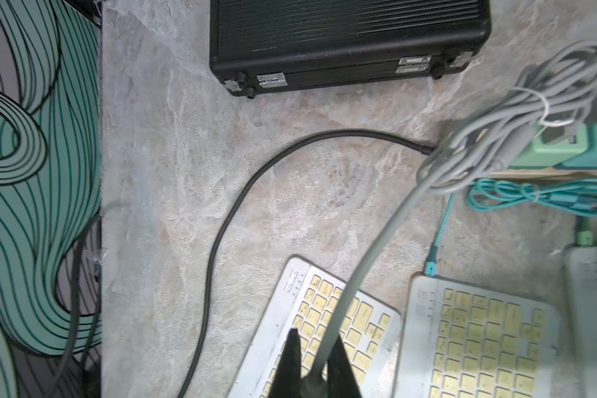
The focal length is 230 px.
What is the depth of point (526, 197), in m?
0.238
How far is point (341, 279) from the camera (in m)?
0.286
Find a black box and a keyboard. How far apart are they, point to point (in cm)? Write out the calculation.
Black box: pixel (285, 42), depth ≈ 25.4 cm
Keyboard: pixel (478, 352), depth ≈ 25.2 cm
Gap across the image ≈ 38.1 cm
Depth gap = 25.4 − 25.2 = 0.2 cm
Total distance = √(gap across the image² + depth gap²) = √(38.1² + 0.2²) = 38.1 cm
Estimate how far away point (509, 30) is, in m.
0.281
